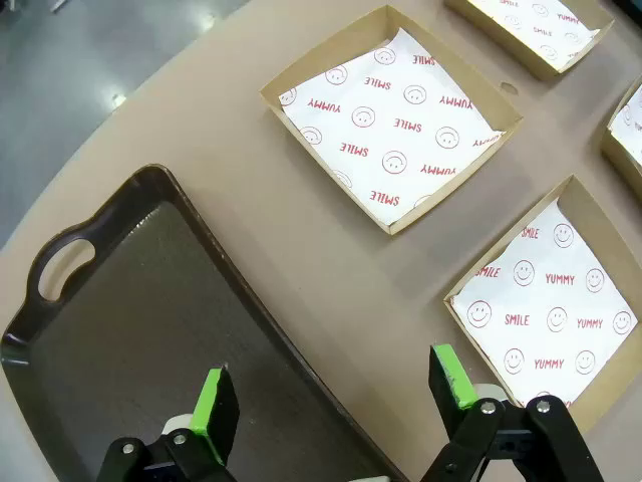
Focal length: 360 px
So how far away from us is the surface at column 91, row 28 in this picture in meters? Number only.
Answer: 0.997
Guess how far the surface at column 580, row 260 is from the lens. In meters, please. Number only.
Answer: 0.224
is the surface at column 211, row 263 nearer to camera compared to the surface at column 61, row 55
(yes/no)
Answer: yes
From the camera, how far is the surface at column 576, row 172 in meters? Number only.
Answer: 0.234
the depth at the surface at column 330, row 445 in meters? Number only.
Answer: 0.225
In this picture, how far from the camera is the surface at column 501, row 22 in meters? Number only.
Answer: 0.259
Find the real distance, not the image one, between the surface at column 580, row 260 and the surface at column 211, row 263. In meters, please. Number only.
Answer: 0.277
